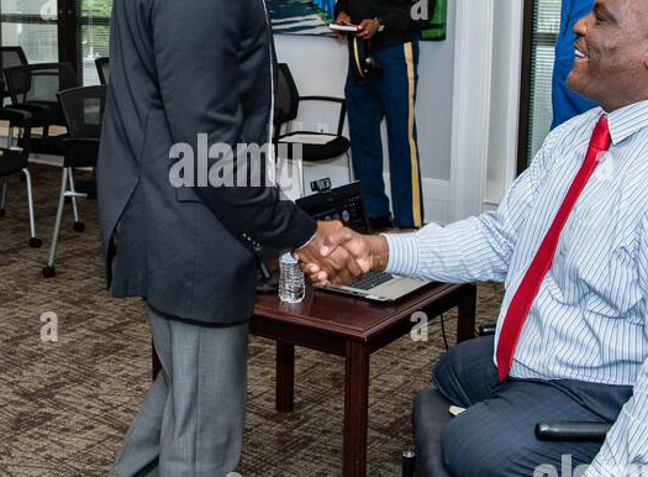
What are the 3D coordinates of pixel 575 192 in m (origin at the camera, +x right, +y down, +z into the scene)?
(0.48, -0.09, 2.21)

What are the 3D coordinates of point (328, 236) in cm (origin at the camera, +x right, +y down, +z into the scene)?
(1, 0, 261)

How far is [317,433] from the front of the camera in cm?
382

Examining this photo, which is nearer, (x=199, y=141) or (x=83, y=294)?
(x=199, y=141)

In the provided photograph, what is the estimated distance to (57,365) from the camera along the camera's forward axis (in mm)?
4421

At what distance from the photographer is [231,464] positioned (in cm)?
244

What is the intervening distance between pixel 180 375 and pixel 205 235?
31cm

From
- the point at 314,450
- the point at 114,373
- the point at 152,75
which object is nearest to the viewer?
the point at 152,75

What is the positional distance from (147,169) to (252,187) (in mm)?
226

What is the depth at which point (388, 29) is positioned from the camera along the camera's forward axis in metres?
6.16

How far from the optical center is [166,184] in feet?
7.40

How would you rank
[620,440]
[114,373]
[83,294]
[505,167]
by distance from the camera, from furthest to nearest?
1. [505,167]
2. [83,294]
3. [114,373]
4. [620,440]

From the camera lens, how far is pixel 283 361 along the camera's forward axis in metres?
3.94

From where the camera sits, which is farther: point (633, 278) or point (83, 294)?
point (83, 294)

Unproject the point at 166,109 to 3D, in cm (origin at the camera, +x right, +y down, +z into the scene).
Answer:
(-31, -25, 220)

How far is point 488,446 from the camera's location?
2089mm

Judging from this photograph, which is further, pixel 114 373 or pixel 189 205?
pixel 114 373

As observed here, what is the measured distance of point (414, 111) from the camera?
6352mm

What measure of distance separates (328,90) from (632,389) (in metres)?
5.05

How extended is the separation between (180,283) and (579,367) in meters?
0.80

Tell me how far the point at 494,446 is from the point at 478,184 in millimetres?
4519

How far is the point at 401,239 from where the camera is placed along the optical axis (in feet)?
8.56

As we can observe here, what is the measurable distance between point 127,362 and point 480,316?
63.8 inches
